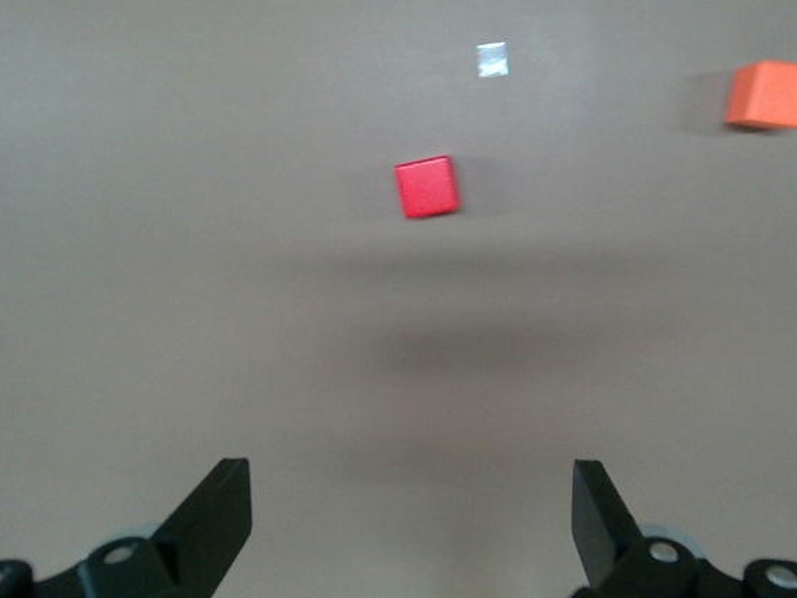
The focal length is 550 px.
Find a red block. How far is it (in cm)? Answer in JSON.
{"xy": [425, 181], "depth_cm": 48.9}
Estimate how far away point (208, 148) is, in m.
0.54
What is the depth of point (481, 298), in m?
0.56
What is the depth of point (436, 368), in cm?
57.7
